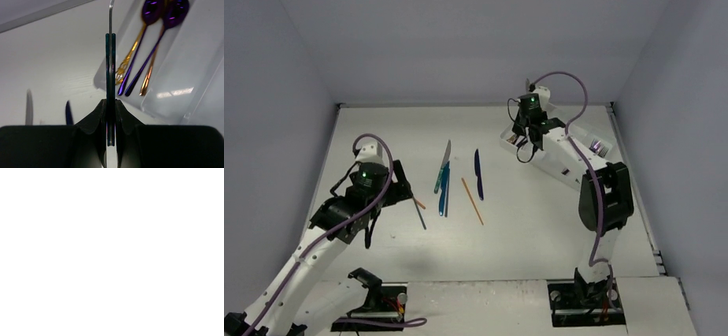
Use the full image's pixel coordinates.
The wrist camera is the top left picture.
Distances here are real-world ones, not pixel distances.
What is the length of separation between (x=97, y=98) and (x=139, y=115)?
0.095 metres

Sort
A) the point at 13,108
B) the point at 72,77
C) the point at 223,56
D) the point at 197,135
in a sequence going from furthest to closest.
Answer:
1. the point at 13,108
2. the point at 72,77
3. the point at 223,56
4. the point at 197,135

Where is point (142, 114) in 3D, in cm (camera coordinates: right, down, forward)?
(6.2, 6.1, 27.3)

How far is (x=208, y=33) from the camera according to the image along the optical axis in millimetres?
250

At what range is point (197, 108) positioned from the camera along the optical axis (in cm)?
24.7

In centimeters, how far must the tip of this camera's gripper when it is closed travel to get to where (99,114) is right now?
5.2

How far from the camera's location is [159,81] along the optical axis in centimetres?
26.5

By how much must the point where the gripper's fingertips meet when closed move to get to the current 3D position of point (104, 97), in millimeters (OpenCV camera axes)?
(-13, 9, 144)

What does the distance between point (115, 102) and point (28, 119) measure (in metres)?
0.299

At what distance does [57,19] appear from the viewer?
333 millimetres

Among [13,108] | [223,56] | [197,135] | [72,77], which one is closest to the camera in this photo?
[197,135]

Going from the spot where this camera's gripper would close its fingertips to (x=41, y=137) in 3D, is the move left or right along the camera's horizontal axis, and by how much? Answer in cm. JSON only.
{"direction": "left", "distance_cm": 1.6}

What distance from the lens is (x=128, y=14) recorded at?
0.289 meters

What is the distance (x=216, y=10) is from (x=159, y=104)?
0.202 metres

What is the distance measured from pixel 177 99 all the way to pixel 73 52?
24.2 cm

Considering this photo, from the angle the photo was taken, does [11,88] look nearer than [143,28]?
No

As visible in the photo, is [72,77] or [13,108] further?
[13,108]

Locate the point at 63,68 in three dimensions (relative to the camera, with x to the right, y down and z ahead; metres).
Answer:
(-0.110, -0.036, 0.321)

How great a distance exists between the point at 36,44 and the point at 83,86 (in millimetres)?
167

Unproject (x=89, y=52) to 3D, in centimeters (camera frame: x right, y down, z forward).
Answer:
(-4.8, -6.9, 30.8)

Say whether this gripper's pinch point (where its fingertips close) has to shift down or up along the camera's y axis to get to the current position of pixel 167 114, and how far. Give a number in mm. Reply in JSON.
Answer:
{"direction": "down", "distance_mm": 38}

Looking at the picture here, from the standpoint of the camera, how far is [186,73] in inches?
10.03

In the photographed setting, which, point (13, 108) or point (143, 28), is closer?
point (143, 28)

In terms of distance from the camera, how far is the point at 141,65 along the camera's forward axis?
0.275 metres

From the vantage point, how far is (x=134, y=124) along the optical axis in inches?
3.10

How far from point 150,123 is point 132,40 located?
171mm

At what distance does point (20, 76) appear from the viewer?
0.350m
